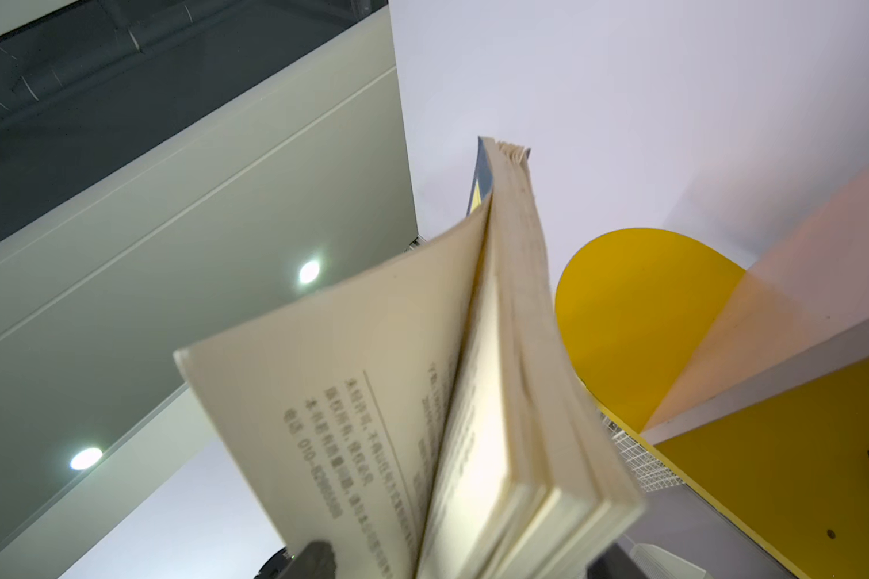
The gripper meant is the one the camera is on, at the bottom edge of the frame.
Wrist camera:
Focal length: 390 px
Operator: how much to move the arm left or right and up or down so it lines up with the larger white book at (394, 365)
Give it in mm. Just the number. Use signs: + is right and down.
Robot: -12, -43
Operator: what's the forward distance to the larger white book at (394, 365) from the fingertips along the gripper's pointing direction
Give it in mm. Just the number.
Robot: 12
